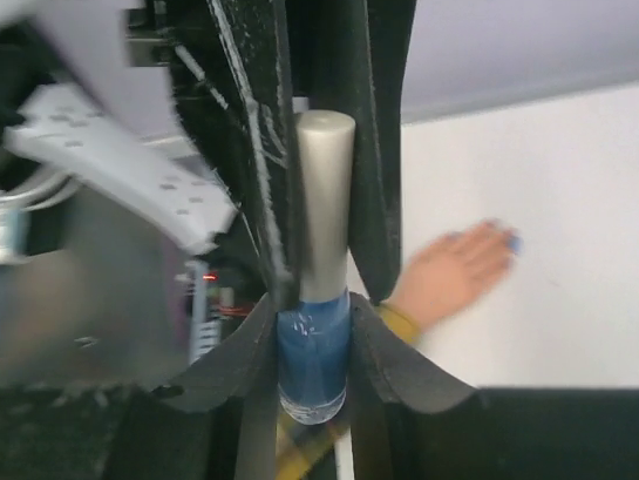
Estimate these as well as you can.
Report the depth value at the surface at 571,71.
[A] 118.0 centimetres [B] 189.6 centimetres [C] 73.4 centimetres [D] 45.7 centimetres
[C] 73.4 centimetres
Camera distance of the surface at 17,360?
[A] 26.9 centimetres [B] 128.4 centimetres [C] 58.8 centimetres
[C] 58.8 centimetres
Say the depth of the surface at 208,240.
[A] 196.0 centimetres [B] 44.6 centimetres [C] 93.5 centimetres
[B] 44.6 centimetres
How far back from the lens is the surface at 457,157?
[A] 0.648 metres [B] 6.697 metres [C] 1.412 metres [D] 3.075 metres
[A] 0.648 metres
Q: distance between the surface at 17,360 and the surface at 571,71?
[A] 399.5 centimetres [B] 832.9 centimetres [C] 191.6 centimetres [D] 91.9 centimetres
[D] 91.9 centimetres
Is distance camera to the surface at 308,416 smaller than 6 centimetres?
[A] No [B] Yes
[A] No
